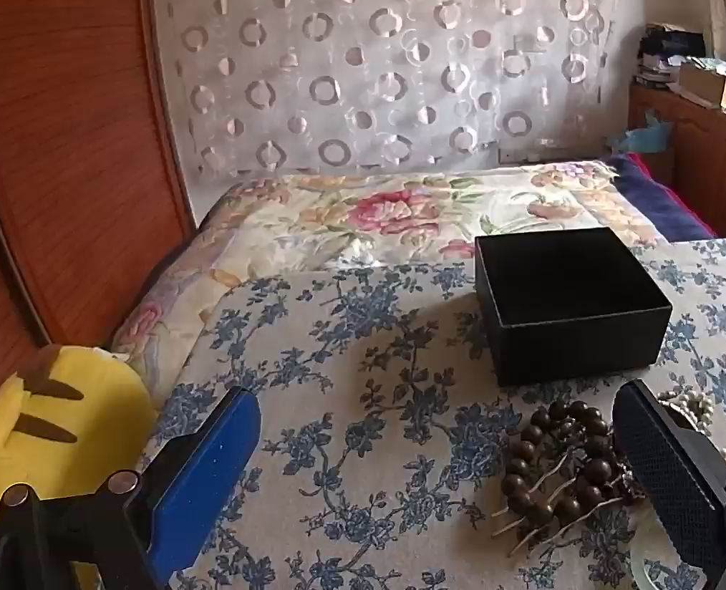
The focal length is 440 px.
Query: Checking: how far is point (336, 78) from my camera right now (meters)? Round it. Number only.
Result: 1.96
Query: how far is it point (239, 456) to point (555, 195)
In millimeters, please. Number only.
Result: 1342
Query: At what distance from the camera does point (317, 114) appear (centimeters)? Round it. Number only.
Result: 206
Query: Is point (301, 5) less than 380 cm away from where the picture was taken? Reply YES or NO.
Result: YES
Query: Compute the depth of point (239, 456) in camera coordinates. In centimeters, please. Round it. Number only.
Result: 10
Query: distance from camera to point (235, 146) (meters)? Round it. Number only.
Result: 2.16
